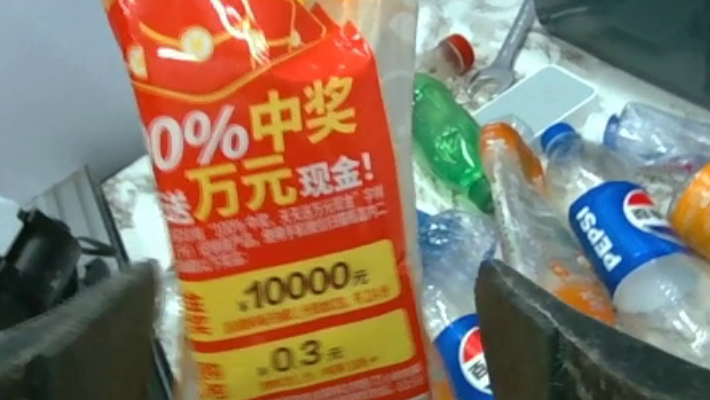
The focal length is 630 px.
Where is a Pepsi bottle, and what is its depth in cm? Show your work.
Pixel: (672, 304)
Edge pixels: (602, 280), (669, 227)
Apparent size = sqrt((669 - 602)**2 + (280 - 227)**2) = 85 px
Real size ~ 5.5 cm
Depth = focal length * real size / apparent size = 630 * 5.5 / 85 = 40.8 cm
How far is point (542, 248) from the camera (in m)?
0.43
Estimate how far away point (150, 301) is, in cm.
13.6
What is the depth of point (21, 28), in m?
0.70
